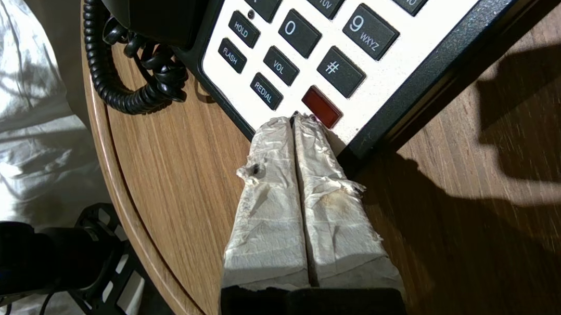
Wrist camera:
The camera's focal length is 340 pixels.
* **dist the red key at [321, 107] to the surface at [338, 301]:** 0.069 m
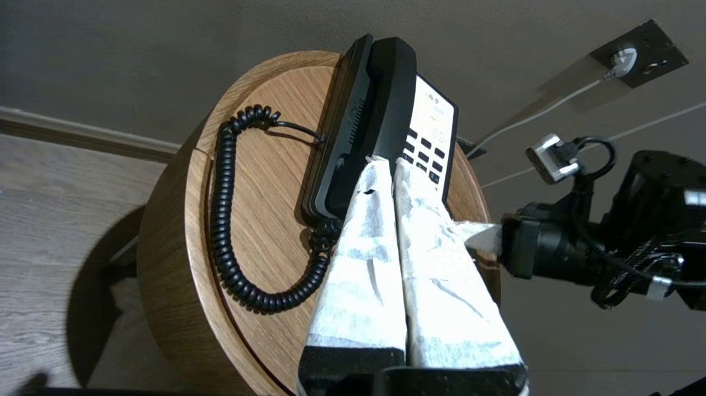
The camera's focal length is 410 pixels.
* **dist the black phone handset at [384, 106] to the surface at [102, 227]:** 0.702 m
